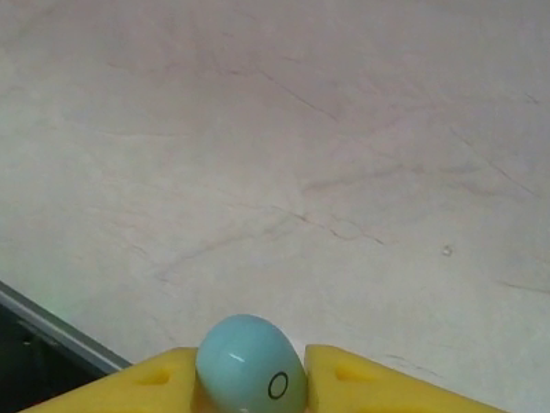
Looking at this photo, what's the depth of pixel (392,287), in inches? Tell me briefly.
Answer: Pixel (392,287) appears at a camera distance of 12.9 inches.
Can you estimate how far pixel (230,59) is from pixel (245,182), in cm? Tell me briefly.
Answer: Straight-line distance, pixel (245,182) to pixel (230,59): 8.7 centimeters.
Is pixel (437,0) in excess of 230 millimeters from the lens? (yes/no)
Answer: yes
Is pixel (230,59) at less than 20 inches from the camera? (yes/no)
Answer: yes
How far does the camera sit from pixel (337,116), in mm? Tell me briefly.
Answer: Pixel (337,116) appears at a camera distance of 340 millimeters.
